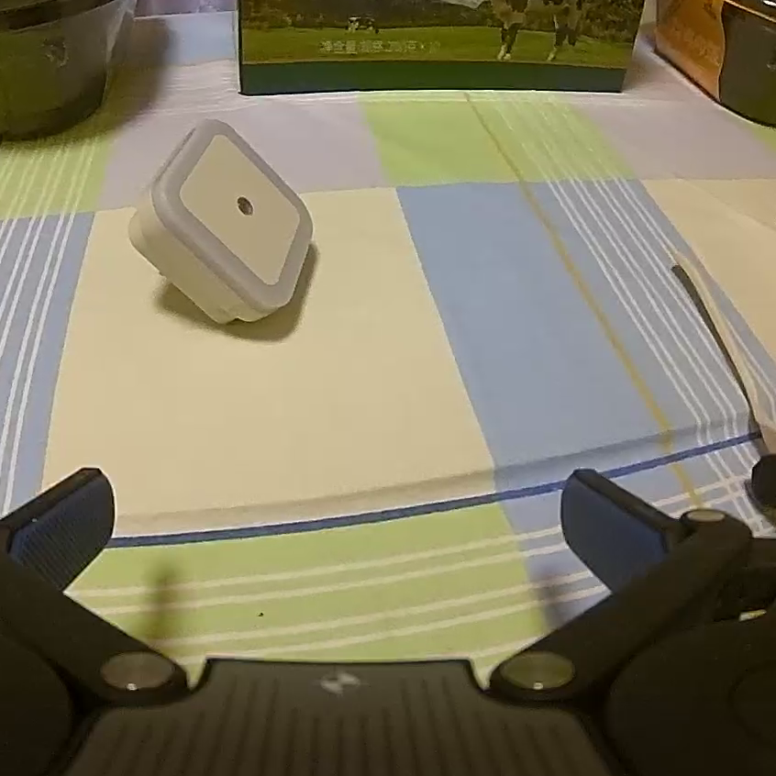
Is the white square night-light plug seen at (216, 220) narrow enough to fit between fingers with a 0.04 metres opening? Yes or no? No.
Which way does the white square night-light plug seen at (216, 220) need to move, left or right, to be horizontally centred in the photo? Right.
